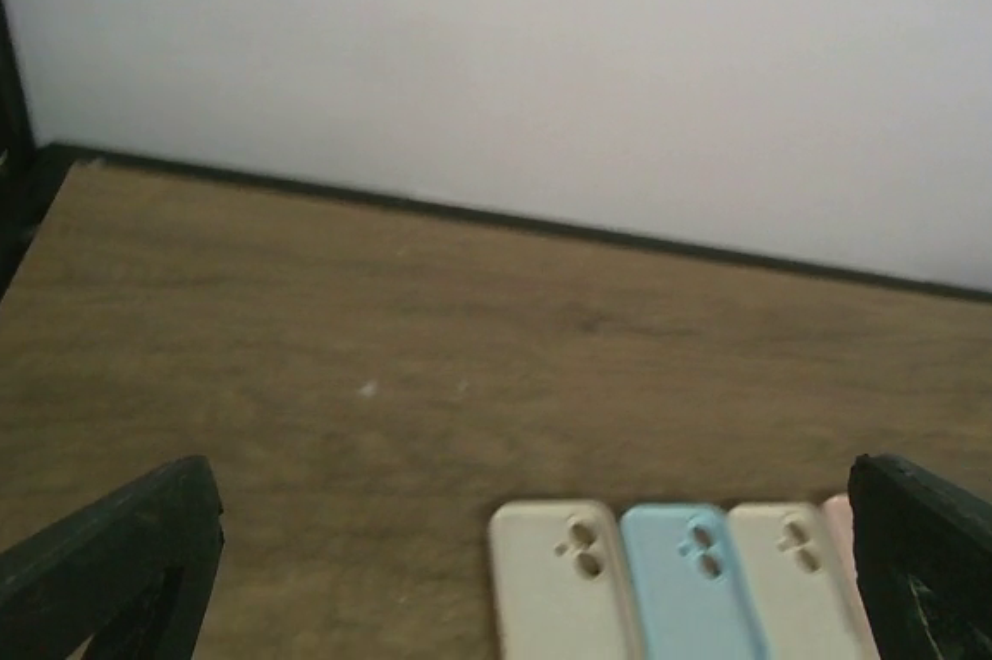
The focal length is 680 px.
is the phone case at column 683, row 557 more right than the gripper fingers yes
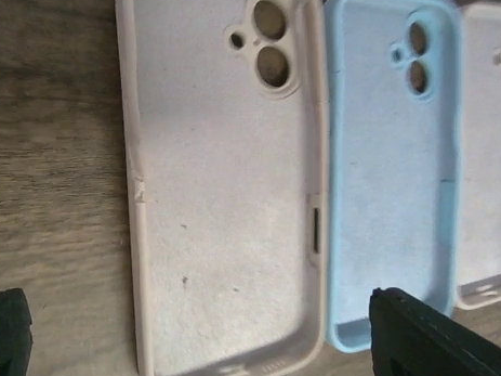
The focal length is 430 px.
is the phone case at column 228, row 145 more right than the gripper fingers yes
